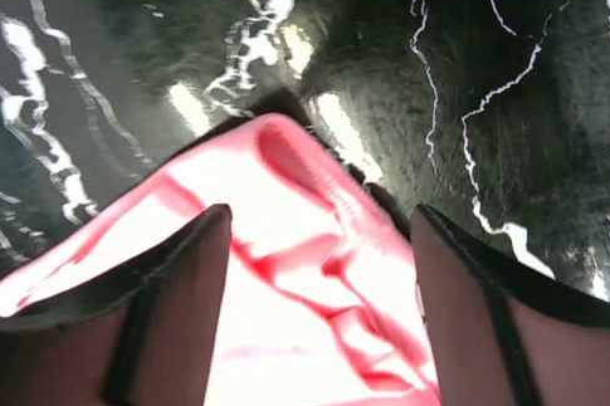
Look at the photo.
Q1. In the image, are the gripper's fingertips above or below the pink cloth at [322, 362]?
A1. In the image, the gripper's fingertips are above the pink cloth at [322, 362].

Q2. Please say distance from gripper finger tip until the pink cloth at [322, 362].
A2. Estimated at 11.8 cm.

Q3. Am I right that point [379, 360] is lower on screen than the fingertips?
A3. Yes.

